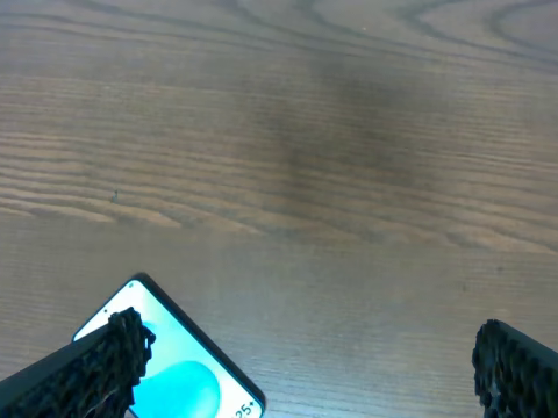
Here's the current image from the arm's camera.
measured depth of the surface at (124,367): 9.8 cm
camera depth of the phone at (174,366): 31.1 cm
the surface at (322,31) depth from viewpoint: 39.4 cm
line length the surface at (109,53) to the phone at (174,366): 31.4 cm
